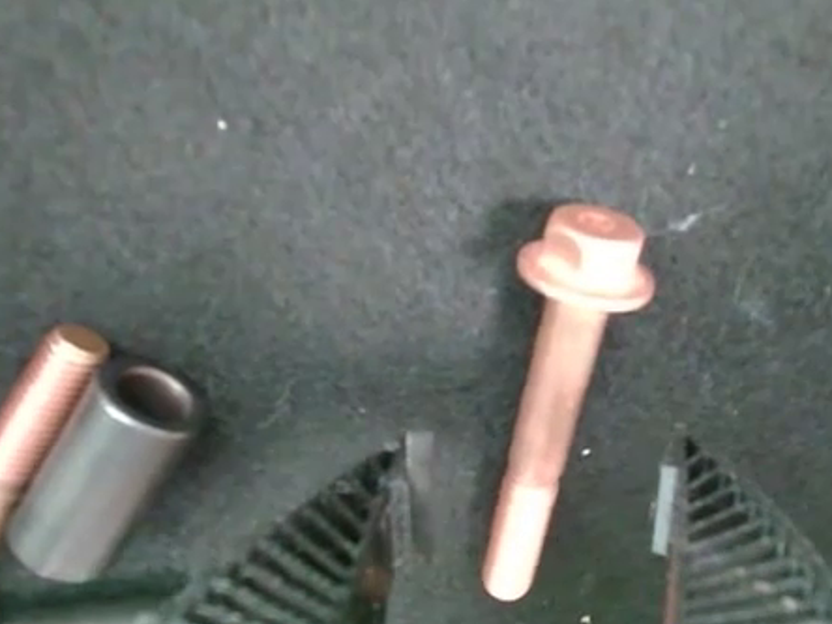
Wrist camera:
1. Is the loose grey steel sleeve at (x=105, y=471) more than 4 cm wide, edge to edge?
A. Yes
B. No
B
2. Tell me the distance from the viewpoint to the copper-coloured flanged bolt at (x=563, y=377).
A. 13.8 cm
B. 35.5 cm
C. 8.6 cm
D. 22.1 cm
A
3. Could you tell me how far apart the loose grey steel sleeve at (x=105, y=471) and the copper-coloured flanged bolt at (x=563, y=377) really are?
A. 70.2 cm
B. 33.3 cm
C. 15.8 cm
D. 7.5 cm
D
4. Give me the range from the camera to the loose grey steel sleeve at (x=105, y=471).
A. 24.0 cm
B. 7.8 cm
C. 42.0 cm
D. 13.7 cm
D
